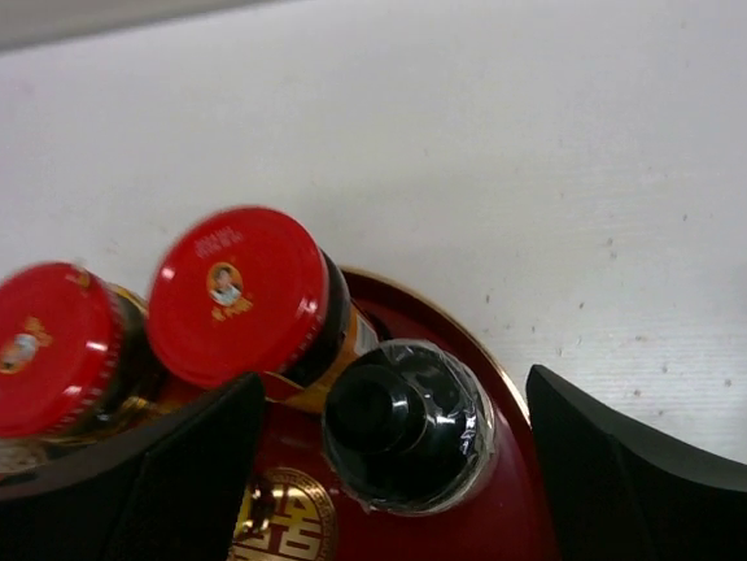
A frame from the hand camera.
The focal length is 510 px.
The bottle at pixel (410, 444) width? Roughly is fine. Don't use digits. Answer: Two inches.
